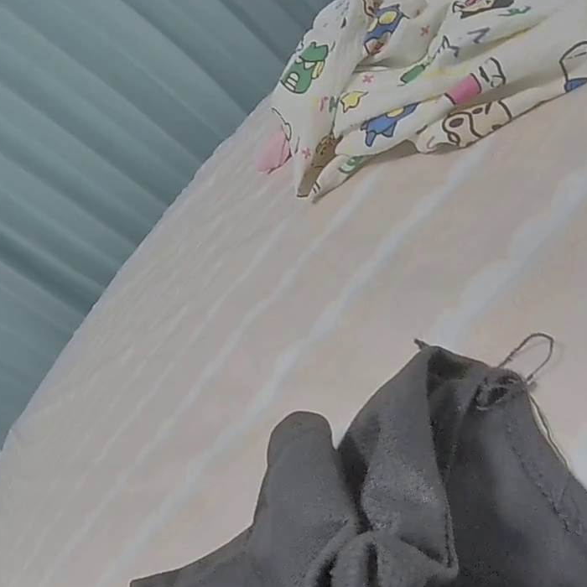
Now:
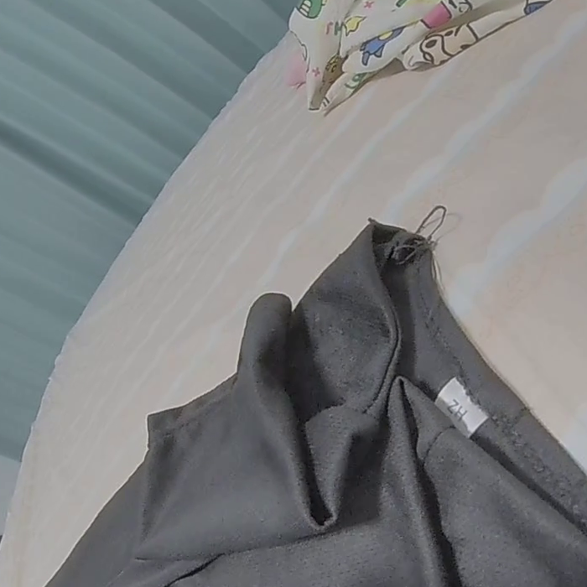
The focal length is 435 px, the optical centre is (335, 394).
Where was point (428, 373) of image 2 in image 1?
[574, 583]
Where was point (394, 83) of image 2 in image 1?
[404, 168]
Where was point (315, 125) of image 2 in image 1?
[302, 214]
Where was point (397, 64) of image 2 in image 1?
[408, 145]
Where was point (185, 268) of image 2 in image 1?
[146, 375]
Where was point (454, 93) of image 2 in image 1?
[497, 181]
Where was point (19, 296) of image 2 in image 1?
out of view
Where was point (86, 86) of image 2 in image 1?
[40, 167]
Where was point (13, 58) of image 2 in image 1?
out of view
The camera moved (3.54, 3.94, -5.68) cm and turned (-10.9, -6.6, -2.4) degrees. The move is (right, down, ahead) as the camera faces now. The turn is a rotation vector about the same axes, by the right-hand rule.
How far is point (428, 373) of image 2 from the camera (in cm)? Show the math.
Same point in image 1: (574, 583)
Lens distortion: too large to triangulate
Estimated depth ≈ 14.8 cm
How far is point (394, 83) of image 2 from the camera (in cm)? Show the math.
Same point in image 1: (404, 168)
Lens distortion: too large to triangulate
Estimated depth ≈ 27.6 cm
